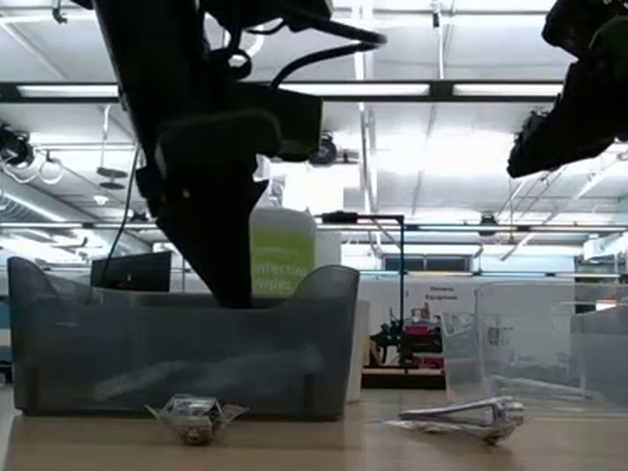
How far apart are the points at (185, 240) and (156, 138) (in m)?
0.074
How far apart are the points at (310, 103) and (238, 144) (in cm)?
10.0
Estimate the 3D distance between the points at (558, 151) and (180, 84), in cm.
26.4
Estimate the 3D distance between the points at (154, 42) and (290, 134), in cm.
8.6
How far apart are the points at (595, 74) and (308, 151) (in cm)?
20.2
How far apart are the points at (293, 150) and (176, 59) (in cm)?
8.9
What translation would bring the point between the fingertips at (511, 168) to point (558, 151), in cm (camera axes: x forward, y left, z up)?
-3.2, -2.6, 0.4
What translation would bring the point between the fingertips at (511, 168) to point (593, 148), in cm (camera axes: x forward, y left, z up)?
0.6, -6.8, 1.8
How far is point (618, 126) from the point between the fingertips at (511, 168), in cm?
8.5
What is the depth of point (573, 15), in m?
0.396
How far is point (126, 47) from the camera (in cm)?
29.6
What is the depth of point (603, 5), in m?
0.375
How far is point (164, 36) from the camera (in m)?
0.297
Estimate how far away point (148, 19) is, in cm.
29.3
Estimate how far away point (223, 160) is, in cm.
24.6
